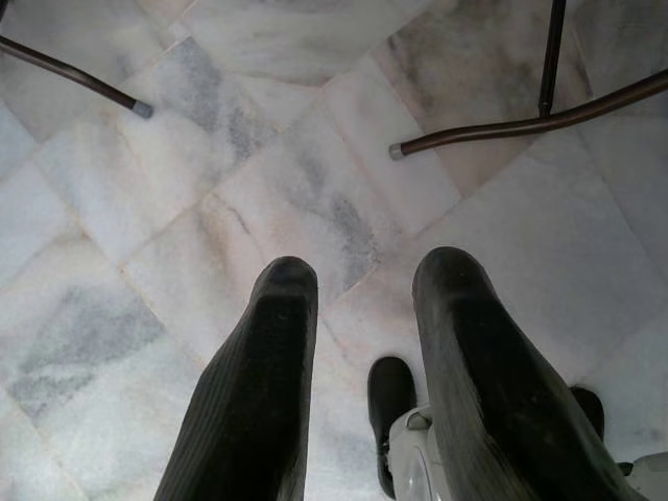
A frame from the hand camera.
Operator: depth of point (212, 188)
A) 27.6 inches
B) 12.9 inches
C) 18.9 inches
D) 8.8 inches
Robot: A) 27.6 inches
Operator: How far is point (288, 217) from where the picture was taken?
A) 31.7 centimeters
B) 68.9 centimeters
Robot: B) 68.9 centimeters
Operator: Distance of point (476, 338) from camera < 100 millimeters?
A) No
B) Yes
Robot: B) Yes
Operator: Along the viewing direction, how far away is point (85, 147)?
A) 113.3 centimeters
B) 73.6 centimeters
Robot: B) 73.6 centimeters
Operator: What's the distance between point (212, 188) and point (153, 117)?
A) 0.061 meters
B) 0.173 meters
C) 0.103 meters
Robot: B) 0.173 meters
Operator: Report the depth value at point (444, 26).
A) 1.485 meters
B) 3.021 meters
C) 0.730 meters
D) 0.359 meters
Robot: C) 0.730 meters
